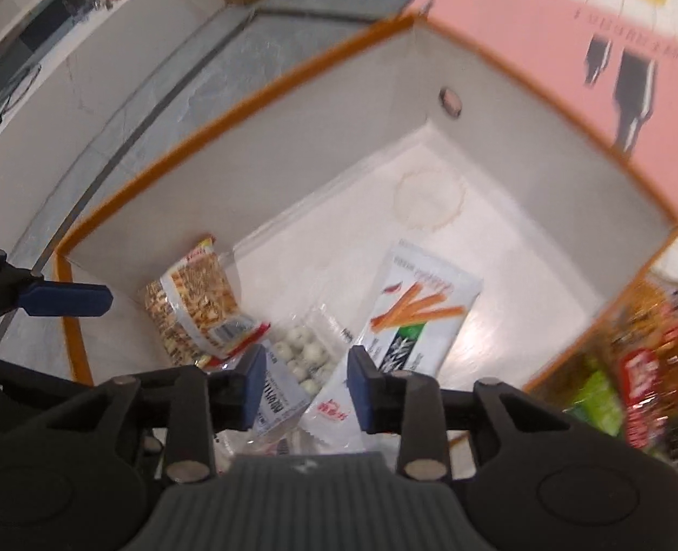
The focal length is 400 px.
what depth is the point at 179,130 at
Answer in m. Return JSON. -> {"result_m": 1.031}
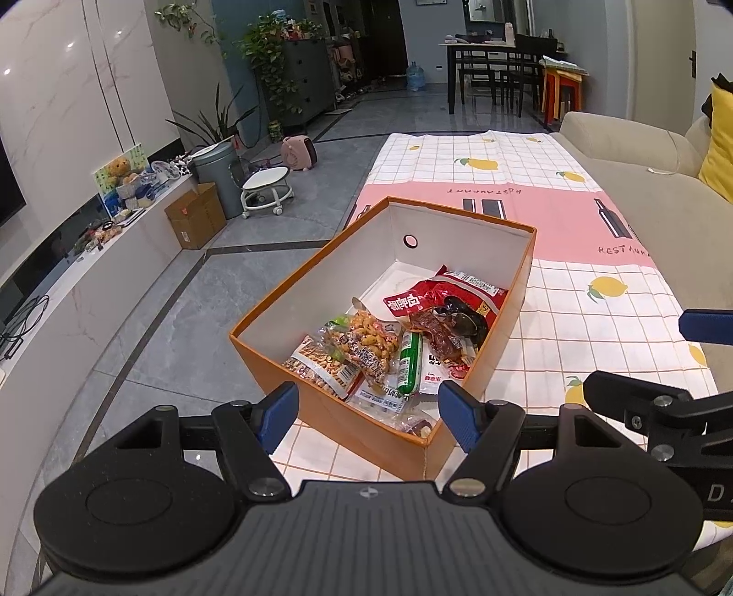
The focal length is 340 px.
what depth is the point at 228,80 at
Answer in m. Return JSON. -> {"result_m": 2.053}
